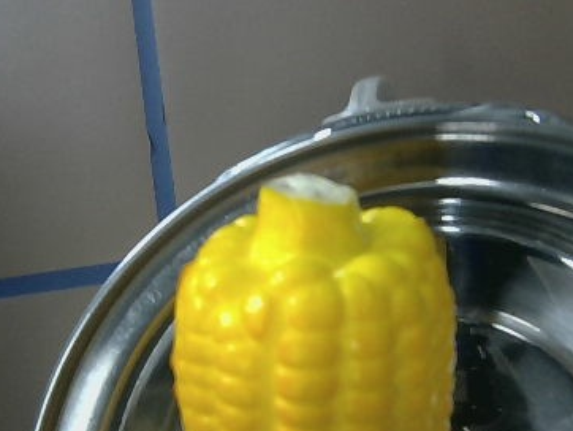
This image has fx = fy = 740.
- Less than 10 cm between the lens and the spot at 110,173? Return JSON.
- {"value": false}
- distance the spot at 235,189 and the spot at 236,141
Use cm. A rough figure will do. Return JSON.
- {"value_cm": 13}
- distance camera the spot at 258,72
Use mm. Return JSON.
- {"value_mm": 342}
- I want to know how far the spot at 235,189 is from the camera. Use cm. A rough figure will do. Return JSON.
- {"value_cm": 21}
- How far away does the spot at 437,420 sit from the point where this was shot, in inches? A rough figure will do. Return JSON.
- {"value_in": 5}
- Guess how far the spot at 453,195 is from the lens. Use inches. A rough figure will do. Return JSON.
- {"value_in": 9}
